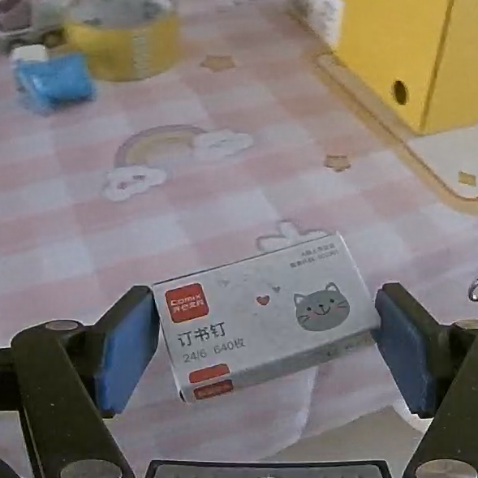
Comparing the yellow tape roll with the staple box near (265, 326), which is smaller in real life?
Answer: The staple box
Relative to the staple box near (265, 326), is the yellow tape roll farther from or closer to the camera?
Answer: Farther
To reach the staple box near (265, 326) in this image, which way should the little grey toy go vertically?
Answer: Down
